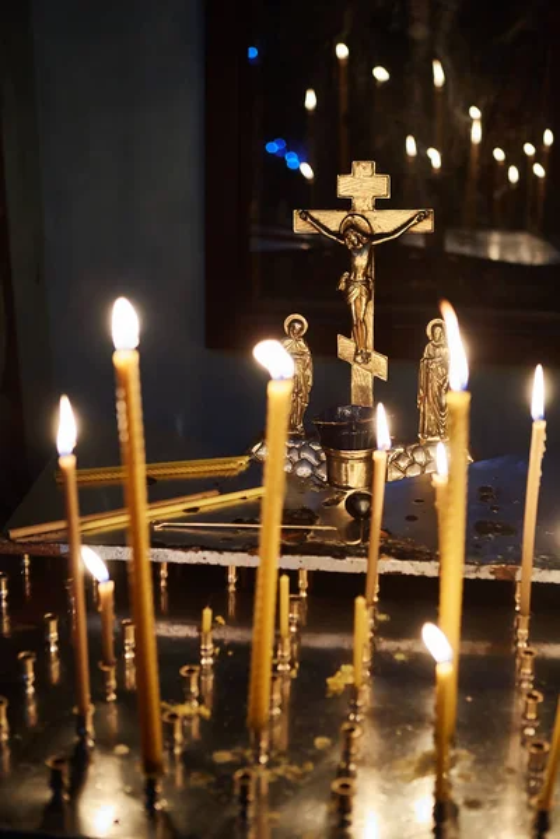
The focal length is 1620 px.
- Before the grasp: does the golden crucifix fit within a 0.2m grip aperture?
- Yes.
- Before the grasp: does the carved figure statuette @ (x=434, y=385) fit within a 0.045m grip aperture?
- Yes.
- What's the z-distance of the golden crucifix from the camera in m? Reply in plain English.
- The estimated depth of the golden crucifix from the camera is 1.005m.
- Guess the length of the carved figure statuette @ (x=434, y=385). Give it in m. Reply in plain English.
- Judging from the image, the carved figure statuette @ (x=434, y=385) is about 0.077m long.
